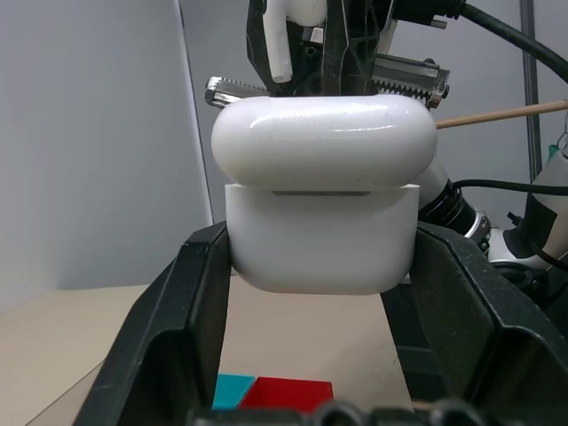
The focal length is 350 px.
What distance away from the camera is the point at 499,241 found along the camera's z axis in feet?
1.057

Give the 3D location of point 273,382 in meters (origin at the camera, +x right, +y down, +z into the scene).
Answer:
(-0.009, 0.148, 0.309)

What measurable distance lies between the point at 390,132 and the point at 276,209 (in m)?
0.033

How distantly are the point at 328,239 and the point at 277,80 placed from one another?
6.9cm

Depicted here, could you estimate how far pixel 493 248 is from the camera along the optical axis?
322 millimetres

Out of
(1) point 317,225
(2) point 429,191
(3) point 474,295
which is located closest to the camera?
(3) point 474,295

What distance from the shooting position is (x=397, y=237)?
86mm

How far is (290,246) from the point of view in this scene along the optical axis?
0.292 feet

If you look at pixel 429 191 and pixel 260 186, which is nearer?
pixel 260 186

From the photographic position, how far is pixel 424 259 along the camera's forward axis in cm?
8.7

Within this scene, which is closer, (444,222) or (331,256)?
(331,256)

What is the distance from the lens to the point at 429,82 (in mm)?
130

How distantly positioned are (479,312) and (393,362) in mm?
329

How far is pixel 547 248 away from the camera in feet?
0.968

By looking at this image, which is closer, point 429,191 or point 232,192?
point 232,192

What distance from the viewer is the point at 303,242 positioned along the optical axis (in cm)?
8.9

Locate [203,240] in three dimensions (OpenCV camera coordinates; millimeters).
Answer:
(-19, 6, 83)

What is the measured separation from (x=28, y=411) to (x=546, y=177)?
54.8 cm

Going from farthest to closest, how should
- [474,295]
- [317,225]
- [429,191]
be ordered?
[429,191]
[317,225]
[474,295]

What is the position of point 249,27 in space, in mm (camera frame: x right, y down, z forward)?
(-13, -68, 127)

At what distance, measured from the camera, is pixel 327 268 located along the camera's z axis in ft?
0.294

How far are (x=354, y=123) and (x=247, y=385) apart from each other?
0.992ft

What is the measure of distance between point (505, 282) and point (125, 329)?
70 millimetres
